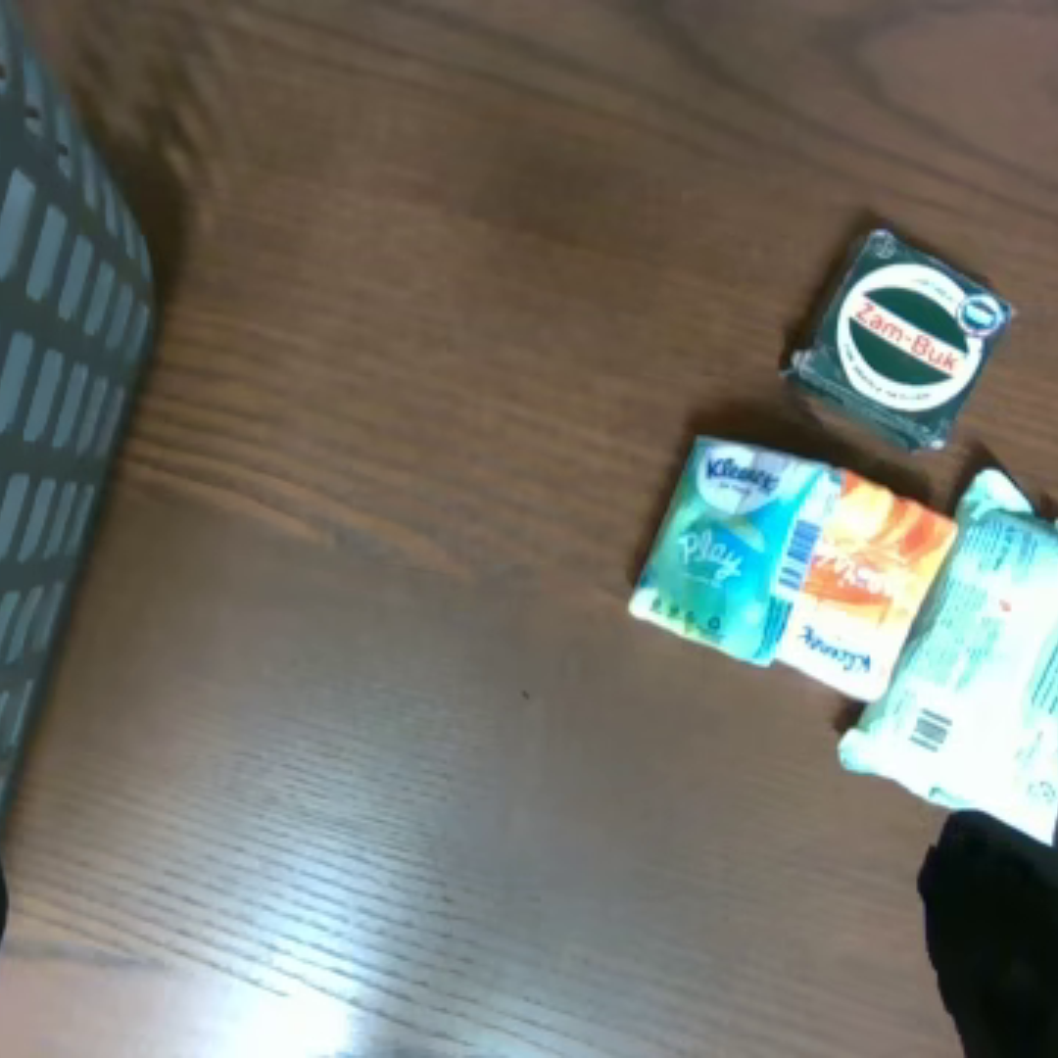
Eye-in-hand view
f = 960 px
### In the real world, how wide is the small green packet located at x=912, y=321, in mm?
The small green packet located at x=912, y=321: about 63mm.

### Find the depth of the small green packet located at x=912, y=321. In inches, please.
Approximately 14.1in.

